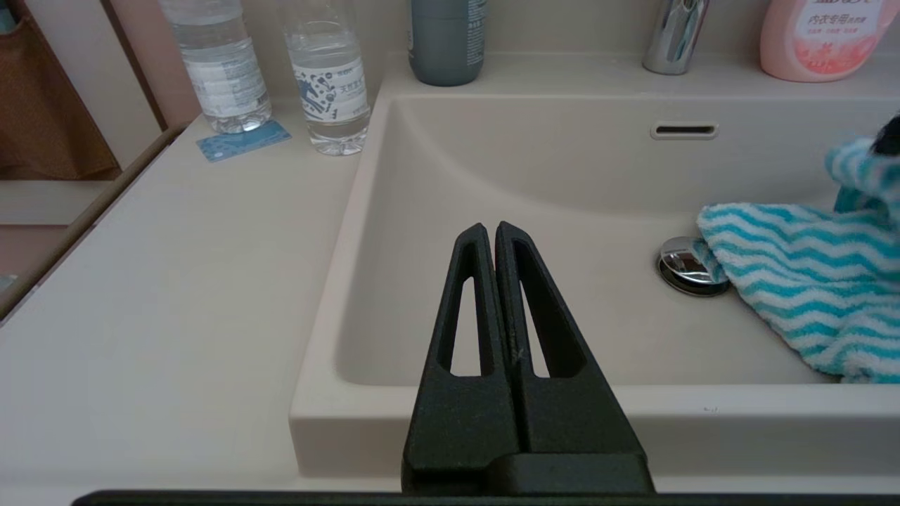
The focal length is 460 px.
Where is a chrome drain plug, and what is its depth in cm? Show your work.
Pixel: (678, 256)
Opposite edges: (669, 239), (707, 296)
Apparent size = sqrt((707 - 669)**2 + (296 - 239)**2) = 69 px
True size ~ 6.2 cm
Depth = focal length * true size / apparent size = 460 * 6.2 / 69 = 41.3 cm
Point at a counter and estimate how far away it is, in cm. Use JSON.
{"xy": [176, 282], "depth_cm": 32.1}
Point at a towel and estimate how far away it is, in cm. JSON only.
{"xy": [794, 282], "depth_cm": 36.3}
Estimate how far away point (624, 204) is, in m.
0.471
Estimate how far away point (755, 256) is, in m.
0.380
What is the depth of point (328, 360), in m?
0.201
